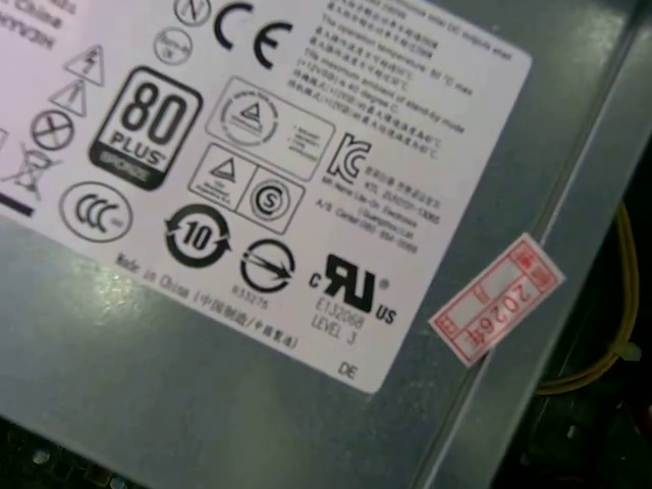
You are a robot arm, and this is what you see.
Measured from the camera, is the grey power supply near (184, 337) farther than the point at (43, 466)?
[A] Yes
[B] No
Answer: B
How much distance lies between the point at (601, 286) and the grey power supply near (184, 337), point to point?
[A] 22 cm
[B] 47 cm
[C] 101 cm
Answer: A
Of the point at (609, 391) and the point at (405, 162), is the latter farther from the camera?
[A] No
[B] Yes
Answer: A
